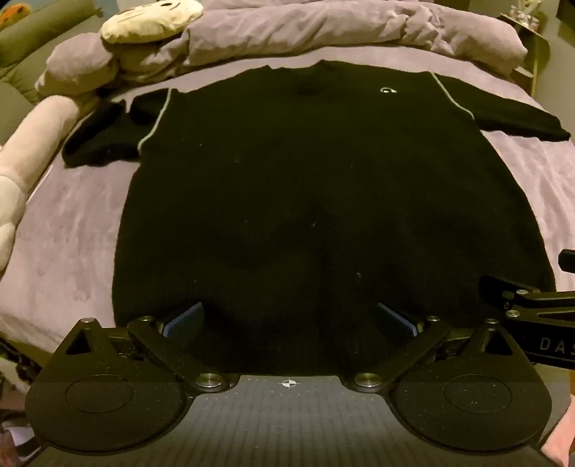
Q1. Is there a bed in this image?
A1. yes

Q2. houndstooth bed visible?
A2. no

